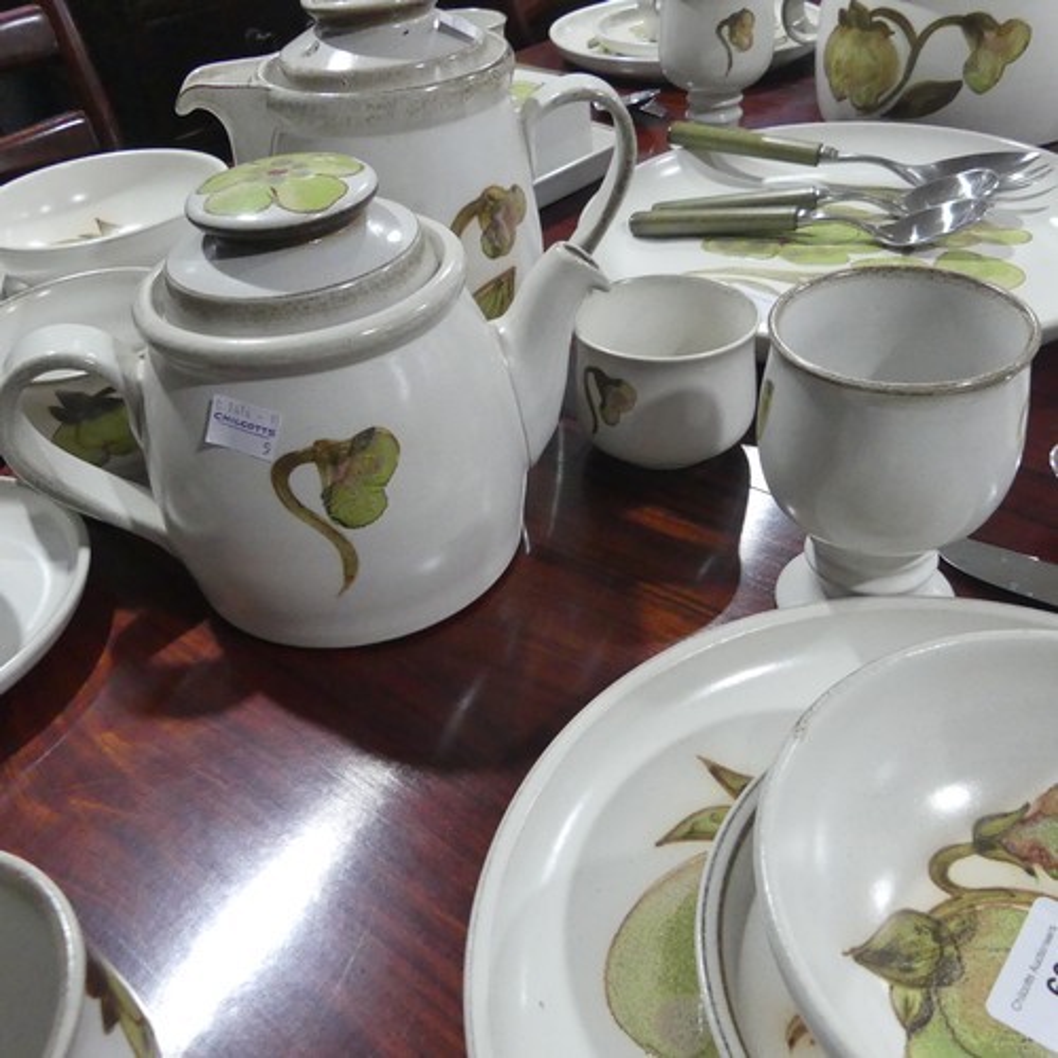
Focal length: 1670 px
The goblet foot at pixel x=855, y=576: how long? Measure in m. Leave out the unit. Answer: 0.059
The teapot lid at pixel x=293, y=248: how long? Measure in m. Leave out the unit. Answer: 0.085
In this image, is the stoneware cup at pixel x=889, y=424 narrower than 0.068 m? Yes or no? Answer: no
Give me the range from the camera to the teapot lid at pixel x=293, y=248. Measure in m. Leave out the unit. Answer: 0.551
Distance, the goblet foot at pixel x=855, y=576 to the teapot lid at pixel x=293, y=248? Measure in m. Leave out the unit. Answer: 0.225
